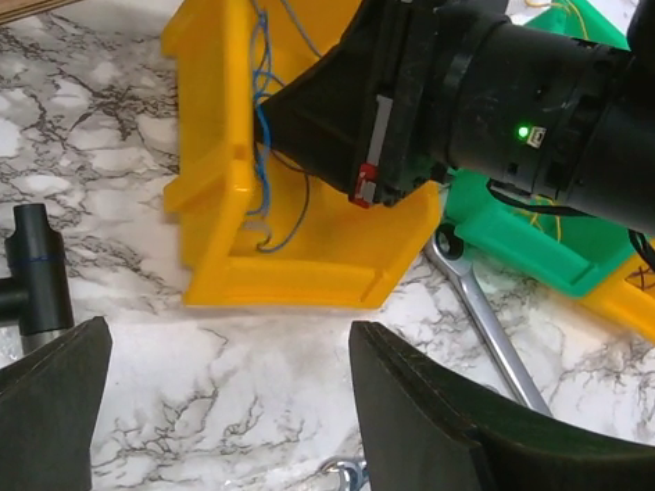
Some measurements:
How far in front of the end effector tip, along its axis, is the black T-shaped fitting at (32, 298), in millimeters? A rough figure will do. Leave out the unit.
60
If the gripper were to line up with the black T-shaped fitting at (32, 298), would it shift left or right?
left
Given the gripper's current pointing direction, how far ahead of the fingertips is the smaller yellow bin at (350, 254), in millimeters? A rough figure will do. Leave out the unit.
121
Estimate how far the smaller yellow bin at (350, 254) sits to the left or right of the gripper tips. Use millimeters. A rough figure will do. Leave out the unit. Count right as positive.
+59
how much further does the gripper need to advance to be level with the small silver wrench at (353, 472)
Use millimeters. A rough figure will do. Leave out the unit.
28
L/R offset to the small silver wrench at (353, 472) from the tips, in millimeters? A rough figure will do. Leave out the unit. Use signs: + is right.
+62
